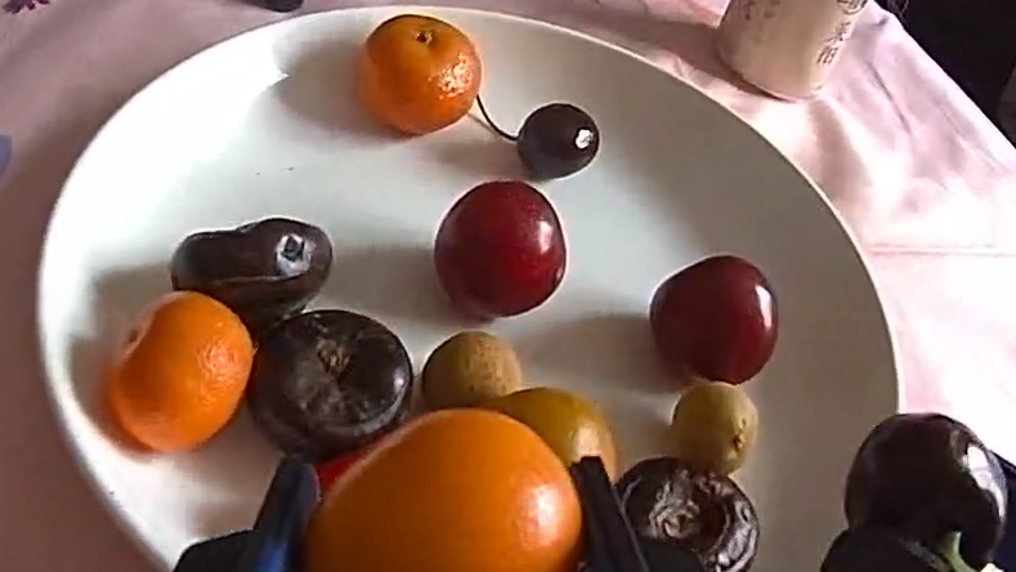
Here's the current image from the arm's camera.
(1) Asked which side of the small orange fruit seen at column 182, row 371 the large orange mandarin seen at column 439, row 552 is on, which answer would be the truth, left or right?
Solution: right
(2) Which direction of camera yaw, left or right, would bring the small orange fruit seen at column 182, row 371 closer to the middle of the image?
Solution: left
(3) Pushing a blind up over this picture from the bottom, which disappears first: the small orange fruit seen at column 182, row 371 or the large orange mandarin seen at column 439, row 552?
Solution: the large orange mandarin
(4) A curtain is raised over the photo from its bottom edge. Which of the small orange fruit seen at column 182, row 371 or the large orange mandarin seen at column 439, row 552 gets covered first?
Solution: the large orange mandarin
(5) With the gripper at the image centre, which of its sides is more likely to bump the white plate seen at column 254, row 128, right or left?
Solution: left
